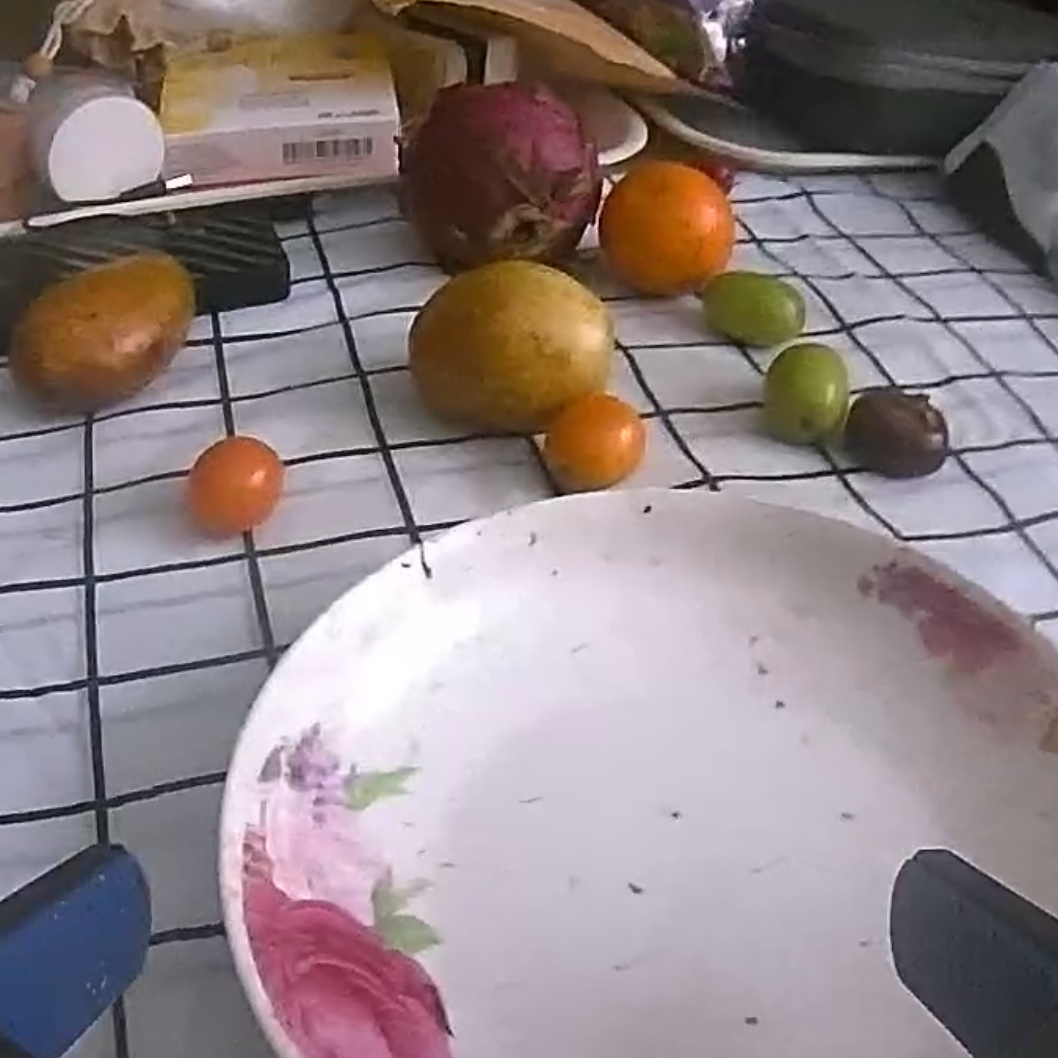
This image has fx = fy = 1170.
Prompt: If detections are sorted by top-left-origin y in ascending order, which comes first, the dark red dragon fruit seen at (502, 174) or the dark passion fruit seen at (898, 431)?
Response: the dark red dragon fruit

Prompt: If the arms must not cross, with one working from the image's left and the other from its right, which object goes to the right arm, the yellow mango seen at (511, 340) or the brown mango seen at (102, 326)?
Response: the yellow mango

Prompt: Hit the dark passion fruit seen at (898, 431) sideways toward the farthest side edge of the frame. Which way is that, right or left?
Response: left

